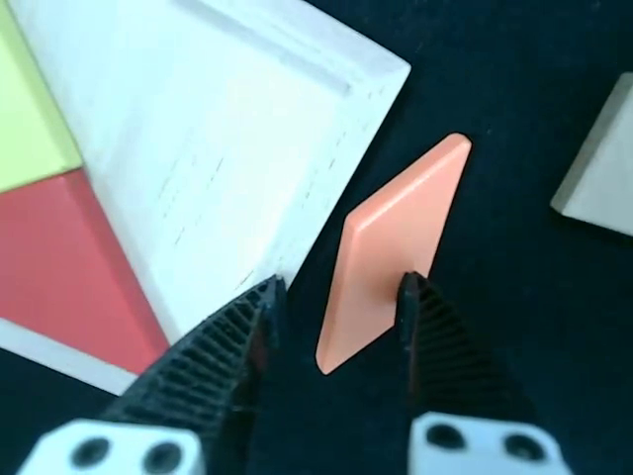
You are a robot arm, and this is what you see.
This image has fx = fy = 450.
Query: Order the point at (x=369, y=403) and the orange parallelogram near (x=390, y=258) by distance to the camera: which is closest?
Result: Looks like the orange parallelogram near (x=390, y=258).
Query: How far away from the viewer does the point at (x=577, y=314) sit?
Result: Its depth is about 134 millimetres.
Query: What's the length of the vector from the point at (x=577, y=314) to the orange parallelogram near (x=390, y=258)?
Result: About 61 millimetres, straight-line.
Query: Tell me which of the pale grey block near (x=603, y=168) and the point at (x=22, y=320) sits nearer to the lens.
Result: The pale grey block near (x=603, y=168), it seems.
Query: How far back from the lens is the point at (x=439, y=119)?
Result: The depth is 113 millimetres.
